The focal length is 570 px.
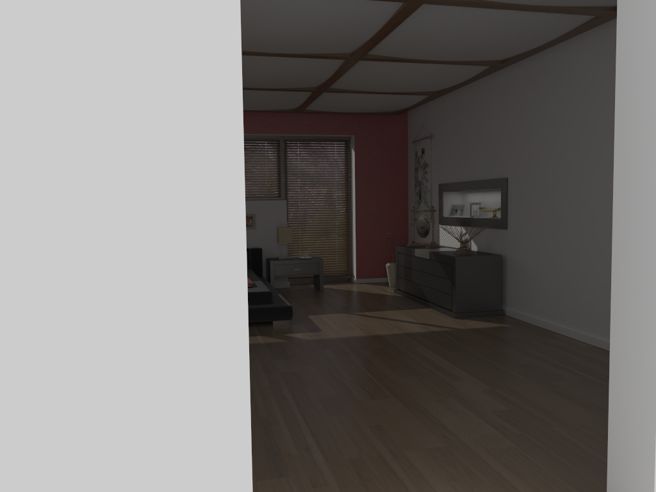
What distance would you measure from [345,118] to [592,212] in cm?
424

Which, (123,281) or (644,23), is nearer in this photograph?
(123,281)

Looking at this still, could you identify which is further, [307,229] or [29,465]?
[307,229]

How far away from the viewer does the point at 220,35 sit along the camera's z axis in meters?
1.33

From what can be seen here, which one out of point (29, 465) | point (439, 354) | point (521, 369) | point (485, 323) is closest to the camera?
point (29, 465)

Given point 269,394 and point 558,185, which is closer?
point 269,394

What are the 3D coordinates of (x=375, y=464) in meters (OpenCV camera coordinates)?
(0.20, 0.95, 2.47)

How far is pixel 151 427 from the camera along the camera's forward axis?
1358mm

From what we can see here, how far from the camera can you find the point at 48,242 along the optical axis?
128 cm

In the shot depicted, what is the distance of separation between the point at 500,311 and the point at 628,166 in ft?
13.3

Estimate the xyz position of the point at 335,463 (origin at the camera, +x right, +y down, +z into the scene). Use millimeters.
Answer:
(32, 951, 2484)

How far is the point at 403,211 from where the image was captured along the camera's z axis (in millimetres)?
8239

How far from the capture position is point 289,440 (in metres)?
2.73

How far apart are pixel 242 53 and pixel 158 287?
12.0 feet

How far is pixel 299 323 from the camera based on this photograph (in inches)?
213

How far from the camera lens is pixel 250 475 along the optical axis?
142 centimetres

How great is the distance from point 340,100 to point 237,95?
5502 millimetres

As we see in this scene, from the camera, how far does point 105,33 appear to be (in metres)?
1.28

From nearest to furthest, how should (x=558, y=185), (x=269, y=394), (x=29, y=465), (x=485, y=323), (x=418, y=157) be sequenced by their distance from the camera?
(x=29, y=465) < (x=269, y=394) < (x=558, y=185) < (x=485, y=323) < (x=418, y=157)

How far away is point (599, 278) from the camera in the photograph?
172 inches

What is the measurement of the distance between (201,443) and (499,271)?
472cm

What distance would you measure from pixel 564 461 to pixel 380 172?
5995 mm

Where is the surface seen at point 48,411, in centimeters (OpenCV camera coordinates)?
(-64, 38, 130)
